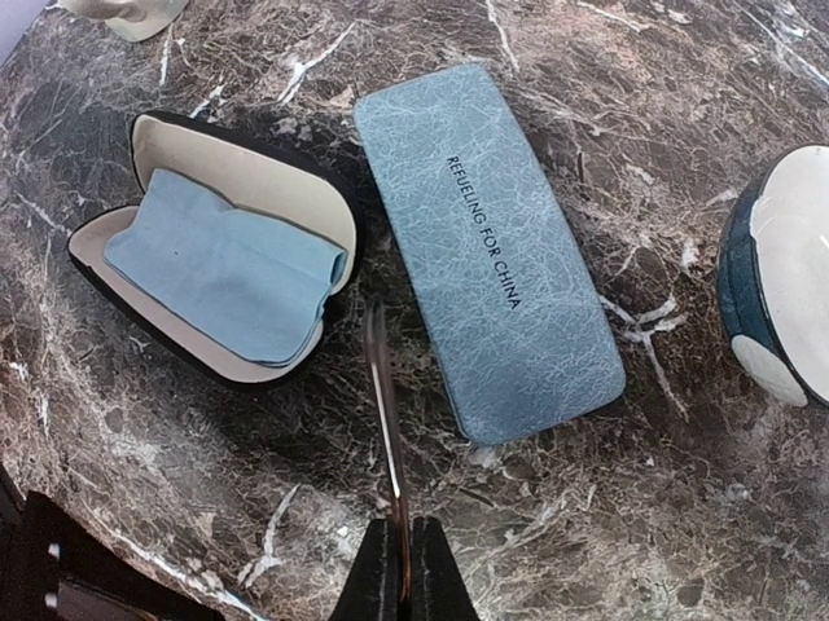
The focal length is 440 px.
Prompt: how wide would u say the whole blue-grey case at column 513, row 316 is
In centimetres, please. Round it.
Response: 6 centimetres

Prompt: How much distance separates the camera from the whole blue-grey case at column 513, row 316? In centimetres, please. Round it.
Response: 16 centimetres

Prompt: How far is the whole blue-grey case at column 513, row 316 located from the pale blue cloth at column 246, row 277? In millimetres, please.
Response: 124 millimetres

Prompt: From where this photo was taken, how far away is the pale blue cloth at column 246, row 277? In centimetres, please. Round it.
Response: 20 centimetres

